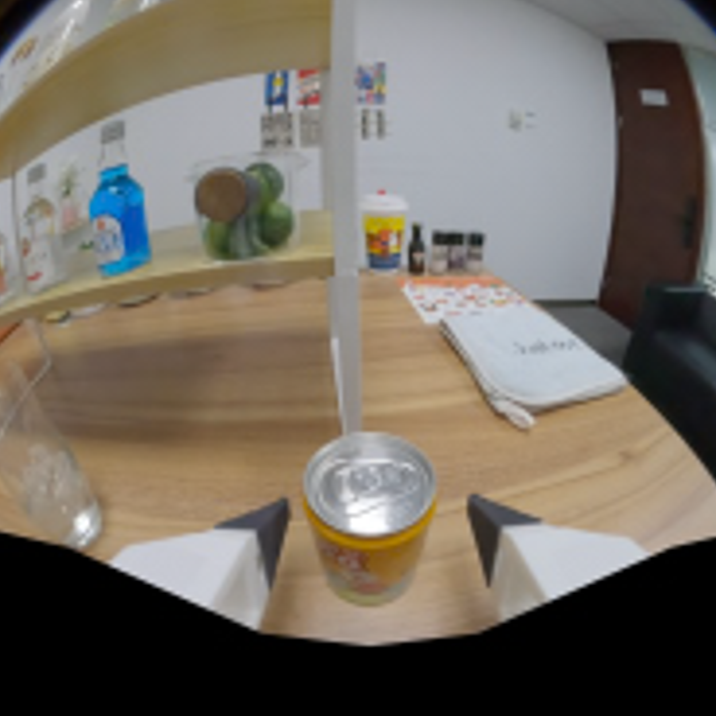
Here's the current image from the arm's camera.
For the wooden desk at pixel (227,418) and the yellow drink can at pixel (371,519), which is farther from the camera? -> wooden desk
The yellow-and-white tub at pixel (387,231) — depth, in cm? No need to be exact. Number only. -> 57
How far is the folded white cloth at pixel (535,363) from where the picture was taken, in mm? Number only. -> 329
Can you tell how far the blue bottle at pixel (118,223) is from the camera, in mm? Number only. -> 150
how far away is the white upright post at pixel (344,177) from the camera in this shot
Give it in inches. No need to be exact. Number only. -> 6
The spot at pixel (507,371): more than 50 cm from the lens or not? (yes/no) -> No.
